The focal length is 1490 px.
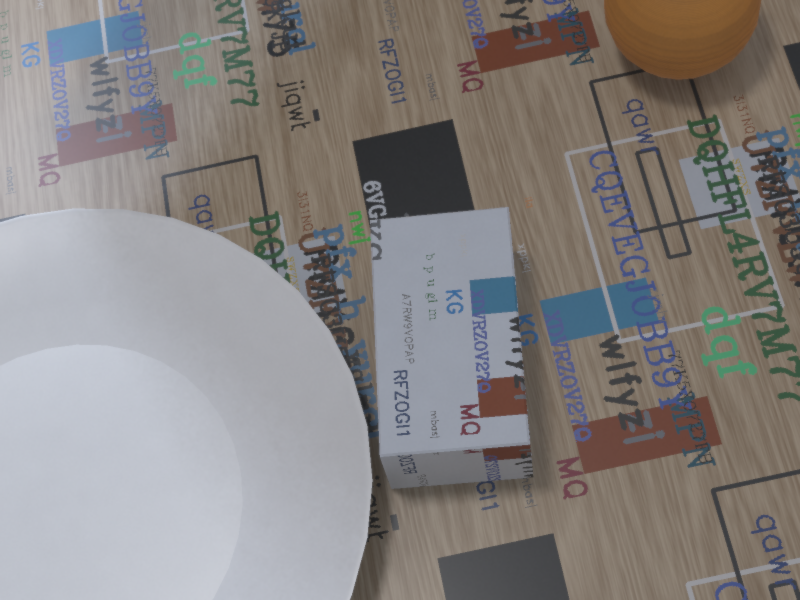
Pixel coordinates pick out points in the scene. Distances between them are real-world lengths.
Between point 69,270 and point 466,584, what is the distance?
21.6 cm

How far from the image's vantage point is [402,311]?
1.910 feet

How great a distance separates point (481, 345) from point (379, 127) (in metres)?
0.140

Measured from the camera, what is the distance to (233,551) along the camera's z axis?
22.93 inches

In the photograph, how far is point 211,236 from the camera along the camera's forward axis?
62.3 cm

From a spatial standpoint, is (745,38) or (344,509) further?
(745,38)

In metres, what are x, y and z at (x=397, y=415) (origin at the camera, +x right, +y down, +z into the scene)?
(-0.001, 0.044, 0.563)

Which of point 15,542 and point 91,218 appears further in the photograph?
point 91,218

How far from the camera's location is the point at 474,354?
57.1 centimetres

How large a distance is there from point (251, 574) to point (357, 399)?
7.9 cm

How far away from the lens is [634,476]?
582mm

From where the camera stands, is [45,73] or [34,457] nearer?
[34,457]

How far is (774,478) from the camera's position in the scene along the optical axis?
0.575 m

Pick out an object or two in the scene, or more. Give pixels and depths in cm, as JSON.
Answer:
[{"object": "box", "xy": [448, 350], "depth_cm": 57.3}]

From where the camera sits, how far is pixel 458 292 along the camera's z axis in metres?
0.583

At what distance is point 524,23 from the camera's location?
683 mm

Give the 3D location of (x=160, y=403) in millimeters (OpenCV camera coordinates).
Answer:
(-99, 43, 614)

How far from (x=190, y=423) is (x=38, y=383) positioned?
0.070m
